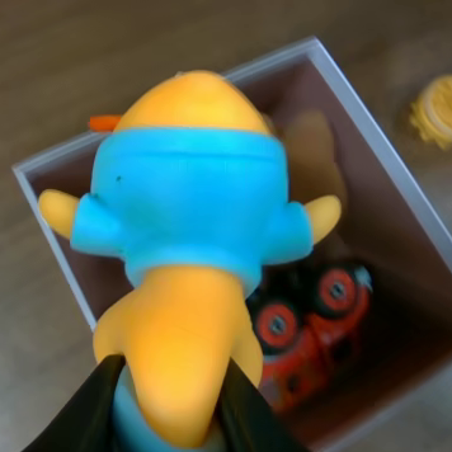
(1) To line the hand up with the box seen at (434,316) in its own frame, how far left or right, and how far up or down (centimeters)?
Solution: right 16.5 and down 8.9
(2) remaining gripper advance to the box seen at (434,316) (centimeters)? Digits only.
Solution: 13.6
